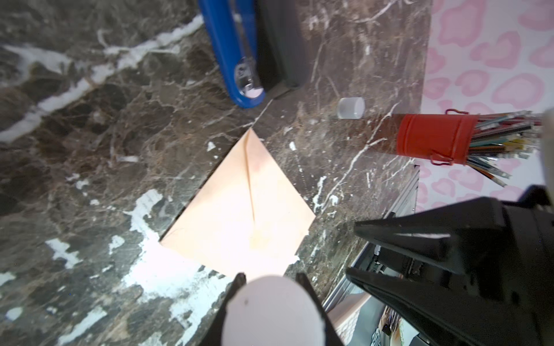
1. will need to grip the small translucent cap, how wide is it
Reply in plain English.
Edge to edge, the small translucent cap spans 1.4 in.
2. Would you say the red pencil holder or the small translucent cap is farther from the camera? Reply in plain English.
Of the pair the red pencil holder and the small translucent cap, the one farther out is the red pencil holder.
